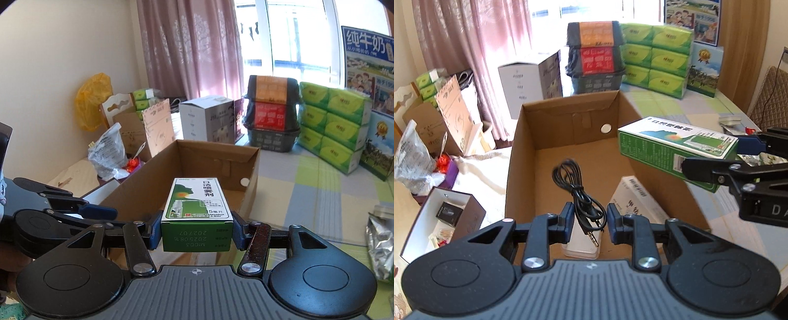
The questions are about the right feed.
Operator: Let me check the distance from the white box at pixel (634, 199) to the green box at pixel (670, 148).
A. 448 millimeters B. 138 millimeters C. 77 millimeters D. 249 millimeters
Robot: B
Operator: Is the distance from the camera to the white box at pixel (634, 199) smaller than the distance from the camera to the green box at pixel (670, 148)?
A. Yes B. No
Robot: B
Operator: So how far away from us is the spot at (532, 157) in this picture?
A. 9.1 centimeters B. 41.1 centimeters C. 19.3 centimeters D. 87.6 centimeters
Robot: B
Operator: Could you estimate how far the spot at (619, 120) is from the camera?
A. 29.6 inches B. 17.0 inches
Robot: B
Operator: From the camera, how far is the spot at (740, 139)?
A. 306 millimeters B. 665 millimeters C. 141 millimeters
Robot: C
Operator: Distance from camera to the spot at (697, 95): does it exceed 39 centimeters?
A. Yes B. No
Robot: A
